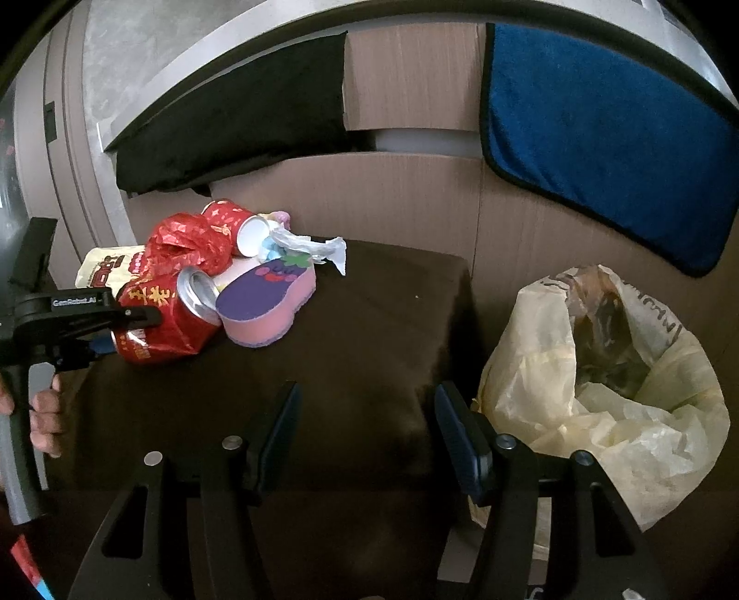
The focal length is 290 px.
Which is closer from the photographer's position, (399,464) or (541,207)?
(399,464)

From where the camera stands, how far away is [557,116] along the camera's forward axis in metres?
0.173

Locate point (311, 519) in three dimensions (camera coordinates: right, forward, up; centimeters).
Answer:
(-2.9, 11.6, -10.6)

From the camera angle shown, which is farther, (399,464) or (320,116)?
(320,116)

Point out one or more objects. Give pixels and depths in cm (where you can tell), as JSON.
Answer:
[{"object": "crumpled tissue", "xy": [323, 246], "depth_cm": 27.9}, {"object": "can", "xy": [161, 318], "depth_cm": 18.8}, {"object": "blue cloth", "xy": [600, 138]}, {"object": "pale yellow trash bag", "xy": [600, 369], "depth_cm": 21.4}, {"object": "black cloth", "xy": [240, 120], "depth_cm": 29.0}]

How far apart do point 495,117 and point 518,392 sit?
0.239 m

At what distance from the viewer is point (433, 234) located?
322 millimetres

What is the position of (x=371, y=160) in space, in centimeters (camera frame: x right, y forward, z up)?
(0.3, 29.5, 17.7)

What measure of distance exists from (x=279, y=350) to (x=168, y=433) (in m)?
0.111

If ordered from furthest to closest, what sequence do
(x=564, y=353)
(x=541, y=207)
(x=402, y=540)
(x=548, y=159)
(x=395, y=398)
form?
(x=541, y=207)
(x=548, y=159)
(x=395, y=398)
(x=564, y=353)
(x=402, y=540)

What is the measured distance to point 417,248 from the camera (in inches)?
13.48

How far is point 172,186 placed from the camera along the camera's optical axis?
0.406 metres

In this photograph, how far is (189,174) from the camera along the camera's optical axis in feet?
1.237

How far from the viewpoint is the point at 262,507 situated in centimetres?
12.0

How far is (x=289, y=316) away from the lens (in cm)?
23.0

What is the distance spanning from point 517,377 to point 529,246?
7.67 inches

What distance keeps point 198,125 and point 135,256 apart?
225 mm

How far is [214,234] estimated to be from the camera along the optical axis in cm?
27.4
